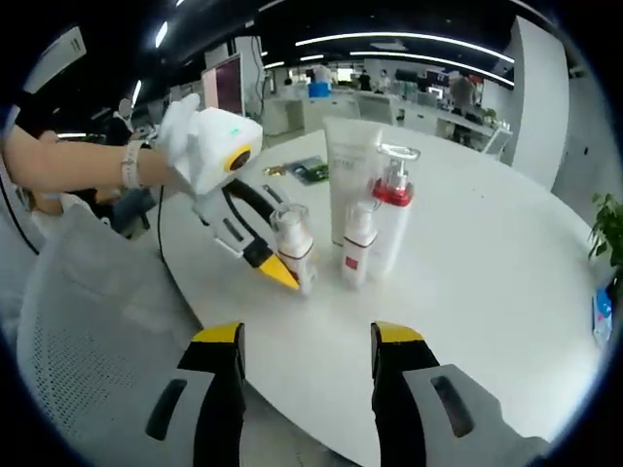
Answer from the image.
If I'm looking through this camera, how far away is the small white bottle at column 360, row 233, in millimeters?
I'd estimate 188 mm.
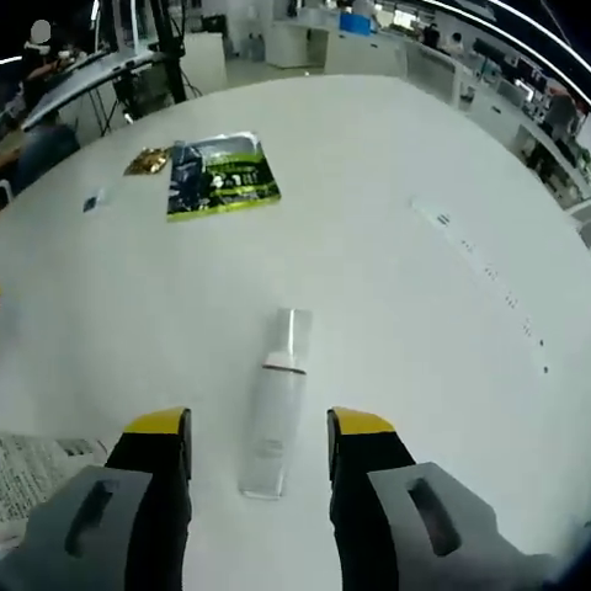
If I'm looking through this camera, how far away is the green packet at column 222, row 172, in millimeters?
I'd estimate 271 mm.
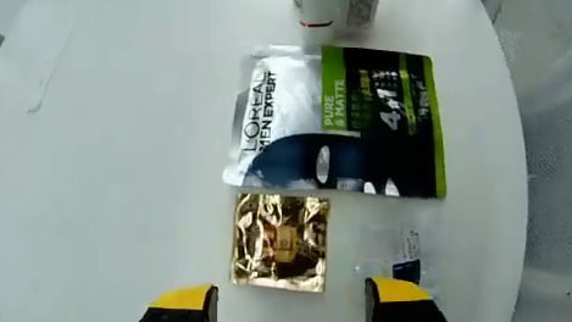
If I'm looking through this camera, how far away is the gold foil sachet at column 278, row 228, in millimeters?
I'd estimate 167 mm.
